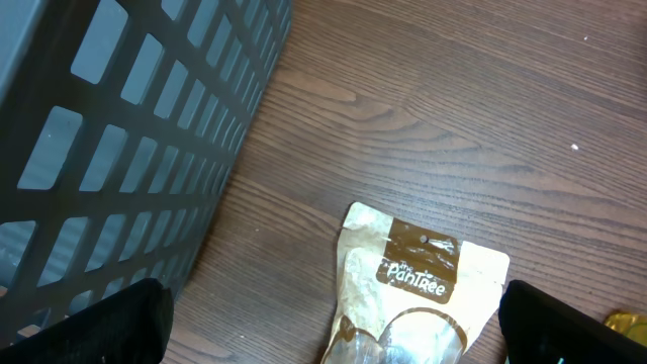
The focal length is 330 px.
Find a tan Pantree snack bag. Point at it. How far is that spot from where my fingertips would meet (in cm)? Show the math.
Where the fingertips would meet: pixel (321, 299), depth ≈ 9.5 cm
Tan Pantree snack bag: pixel (421, 281), depth ≈ 29.9 cm
Ahead = object depth − fingertip depth = 29.9 − 9.5 = 20.4 cm
Right of the fingertips ≈ 8.9 cm
Down from the fingertips ≈ 5.6 cm
Total distance = √(ahead² + right² + down²) = √(20.4² + 8.9² + 5.6²) = 23.0 cm
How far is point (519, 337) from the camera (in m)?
0.084
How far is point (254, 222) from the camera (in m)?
0.328
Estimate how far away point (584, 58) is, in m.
0.323
